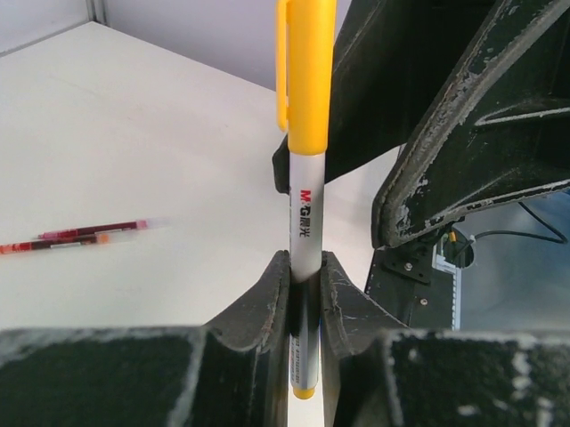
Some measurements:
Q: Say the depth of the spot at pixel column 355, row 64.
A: 121 millimetres.
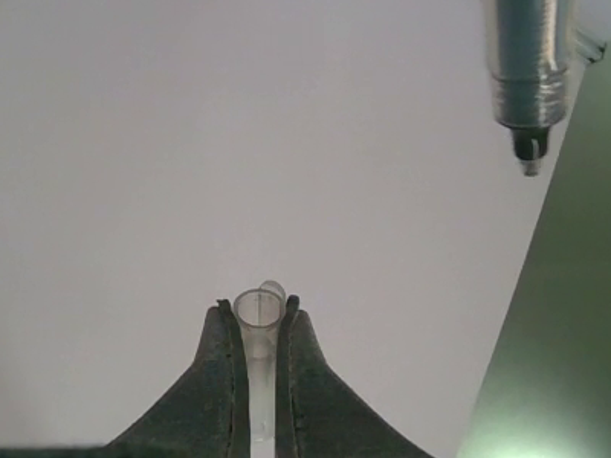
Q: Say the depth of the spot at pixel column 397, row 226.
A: 875 millimetres.
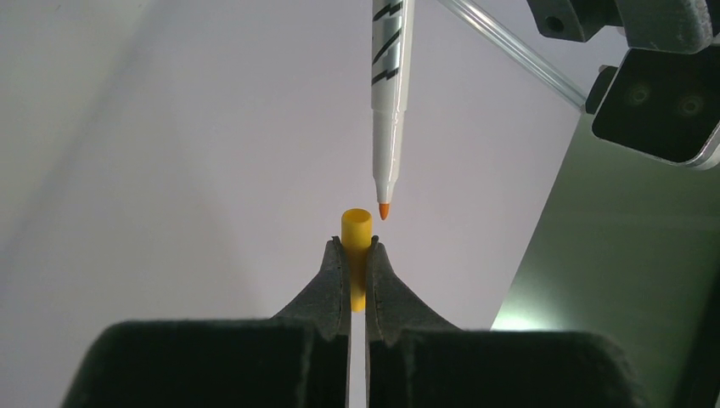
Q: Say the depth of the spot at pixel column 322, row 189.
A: 758 millimetres.
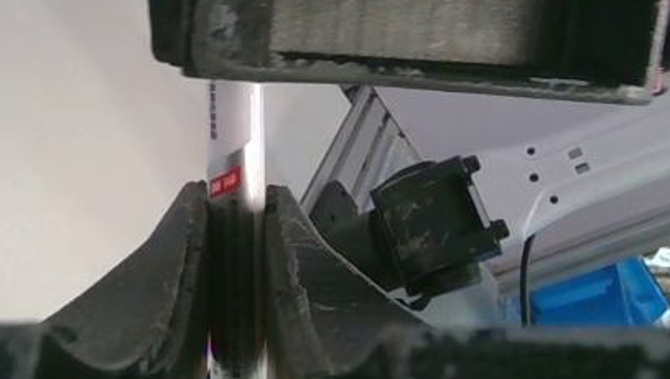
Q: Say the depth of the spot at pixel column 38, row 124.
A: 396 millimetres.
